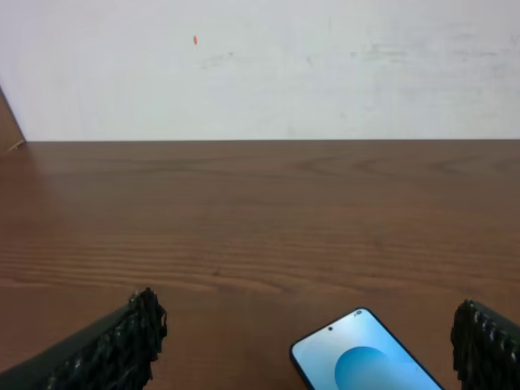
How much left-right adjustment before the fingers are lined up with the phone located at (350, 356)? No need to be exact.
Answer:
right: 3 cm
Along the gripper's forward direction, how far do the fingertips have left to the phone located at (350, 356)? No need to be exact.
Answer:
11 cm
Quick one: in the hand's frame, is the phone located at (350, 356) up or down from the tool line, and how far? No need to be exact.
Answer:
down: 14 cm
